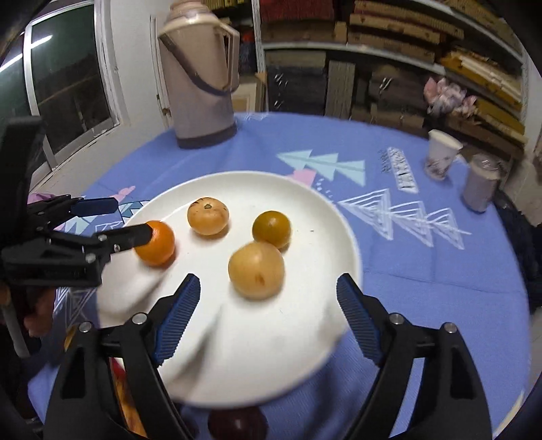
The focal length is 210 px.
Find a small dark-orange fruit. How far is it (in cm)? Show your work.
Location: (272, 228)
Edge pixels: (254, 220), (291, 236)
Size in pixels = √((291 - 254)² + (236 - 220)²) = 40 px
True size ≈ 3.7 cm
Depth = focal length × true size / size in pixels = 210 × 3.7 / 40 = 19.4 cm
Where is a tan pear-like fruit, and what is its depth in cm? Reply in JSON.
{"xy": [256, 270], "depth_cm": 15.3}
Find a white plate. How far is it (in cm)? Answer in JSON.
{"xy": [237, 366], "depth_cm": 12.9}
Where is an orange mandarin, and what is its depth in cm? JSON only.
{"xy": [157, 242], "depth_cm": 18.2}
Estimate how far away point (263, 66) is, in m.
1.09
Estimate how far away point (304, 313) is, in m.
0.16
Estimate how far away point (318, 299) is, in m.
0.16
